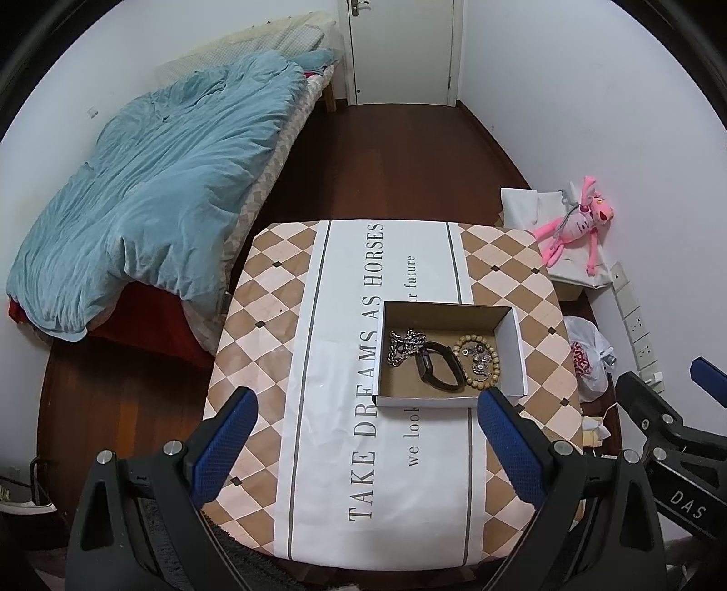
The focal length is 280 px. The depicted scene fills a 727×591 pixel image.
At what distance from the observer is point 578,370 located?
0.612 metres

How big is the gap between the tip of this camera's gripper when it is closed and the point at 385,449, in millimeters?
239

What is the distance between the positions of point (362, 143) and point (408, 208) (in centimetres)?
71.3

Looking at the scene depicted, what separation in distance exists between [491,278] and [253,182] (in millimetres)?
586

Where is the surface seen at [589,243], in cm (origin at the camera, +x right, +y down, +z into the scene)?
(78.3, -23.0, 72.2)

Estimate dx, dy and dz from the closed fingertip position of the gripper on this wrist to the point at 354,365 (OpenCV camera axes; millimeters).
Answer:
(-15, 43, 250)

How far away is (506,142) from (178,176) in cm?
164.9

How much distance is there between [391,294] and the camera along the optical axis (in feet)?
1.427

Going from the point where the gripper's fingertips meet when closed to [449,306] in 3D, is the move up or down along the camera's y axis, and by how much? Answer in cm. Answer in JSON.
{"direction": "up", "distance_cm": 3.9}

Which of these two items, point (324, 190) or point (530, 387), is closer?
point (530, 387)

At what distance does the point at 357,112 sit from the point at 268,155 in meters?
1.669

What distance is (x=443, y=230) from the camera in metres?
0.501

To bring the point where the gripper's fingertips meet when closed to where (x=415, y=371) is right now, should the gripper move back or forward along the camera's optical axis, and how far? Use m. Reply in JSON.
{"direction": "forward", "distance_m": 0.240}

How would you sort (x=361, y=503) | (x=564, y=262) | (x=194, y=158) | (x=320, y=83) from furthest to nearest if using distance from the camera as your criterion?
(x=320, y=83) → (x=564, y=262) → (x=194, y=158) → (x=361, y=503)

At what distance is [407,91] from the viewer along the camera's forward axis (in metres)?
1.803

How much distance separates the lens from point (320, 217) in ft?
3.909

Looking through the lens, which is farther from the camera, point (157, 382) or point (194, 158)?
point (157, 382)

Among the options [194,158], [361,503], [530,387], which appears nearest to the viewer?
[361,503]

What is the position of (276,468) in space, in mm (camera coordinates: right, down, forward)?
(-117, 209, 310)

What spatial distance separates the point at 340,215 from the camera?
1.193 meters

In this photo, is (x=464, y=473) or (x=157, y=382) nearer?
(x=464, y=473)

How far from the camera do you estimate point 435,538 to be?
25.5 centimetres

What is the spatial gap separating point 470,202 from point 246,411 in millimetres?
1368

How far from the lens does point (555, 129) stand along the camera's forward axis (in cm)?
78.9

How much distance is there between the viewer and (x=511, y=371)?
317mm

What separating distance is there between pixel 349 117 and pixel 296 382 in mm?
2147

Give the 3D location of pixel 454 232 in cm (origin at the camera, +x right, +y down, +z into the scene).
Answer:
(16.9, -14.7, 49.8)
